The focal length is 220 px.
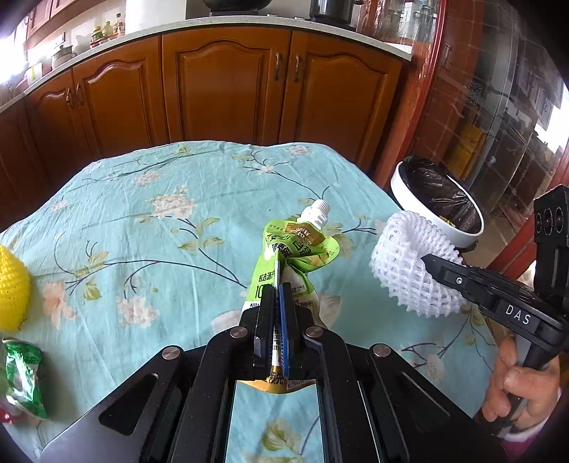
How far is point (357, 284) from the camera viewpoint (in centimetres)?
20.1

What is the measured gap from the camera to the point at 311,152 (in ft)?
1.228

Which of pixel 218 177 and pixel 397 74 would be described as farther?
pixel 397 74

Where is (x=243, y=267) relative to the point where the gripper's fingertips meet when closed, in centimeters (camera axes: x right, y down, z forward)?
(-2.9, -0.3, 7.6)

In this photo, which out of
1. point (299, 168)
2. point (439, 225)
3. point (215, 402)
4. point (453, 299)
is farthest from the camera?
point (299, 168)

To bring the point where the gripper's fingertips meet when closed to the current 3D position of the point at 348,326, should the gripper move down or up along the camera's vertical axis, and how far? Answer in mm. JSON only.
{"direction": "down", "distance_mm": 46}

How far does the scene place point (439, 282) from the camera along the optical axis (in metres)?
0.121

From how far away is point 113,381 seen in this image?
0.113 m

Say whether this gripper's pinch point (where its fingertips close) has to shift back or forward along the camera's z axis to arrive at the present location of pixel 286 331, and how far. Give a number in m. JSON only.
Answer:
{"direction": "back", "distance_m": 0.052}

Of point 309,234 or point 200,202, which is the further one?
point 200,202

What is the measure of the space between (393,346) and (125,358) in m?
0.231

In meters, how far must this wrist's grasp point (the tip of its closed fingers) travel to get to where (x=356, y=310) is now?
0.098

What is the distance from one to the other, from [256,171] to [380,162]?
85.5 centimetres

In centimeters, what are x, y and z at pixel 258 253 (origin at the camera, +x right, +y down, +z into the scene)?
(-1.5, 2.0, 21.8)

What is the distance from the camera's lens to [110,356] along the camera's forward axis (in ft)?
0.418

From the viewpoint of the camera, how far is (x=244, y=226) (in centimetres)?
24.0

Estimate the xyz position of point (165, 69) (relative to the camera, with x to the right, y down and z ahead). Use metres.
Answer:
(-0.385, -0.585, 0.550)

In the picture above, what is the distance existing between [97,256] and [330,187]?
321mm

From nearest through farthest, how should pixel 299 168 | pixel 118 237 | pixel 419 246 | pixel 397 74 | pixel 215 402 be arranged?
pixel 215 402 → pixel 419 246 → pixel 118 237 → pixel 299 168 → pixel 397 74

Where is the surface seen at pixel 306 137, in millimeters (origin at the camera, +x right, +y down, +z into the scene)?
(131, -393, 827)

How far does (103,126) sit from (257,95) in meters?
0.679

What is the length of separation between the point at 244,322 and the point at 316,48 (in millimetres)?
830

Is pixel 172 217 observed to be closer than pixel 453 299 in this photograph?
No

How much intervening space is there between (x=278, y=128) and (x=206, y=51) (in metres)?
0.414

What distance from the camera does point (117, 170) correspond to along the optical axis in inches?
15.79

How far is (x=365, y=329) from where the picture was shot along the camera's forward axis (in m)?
0.169

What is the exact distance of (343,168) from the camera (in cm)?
34.4
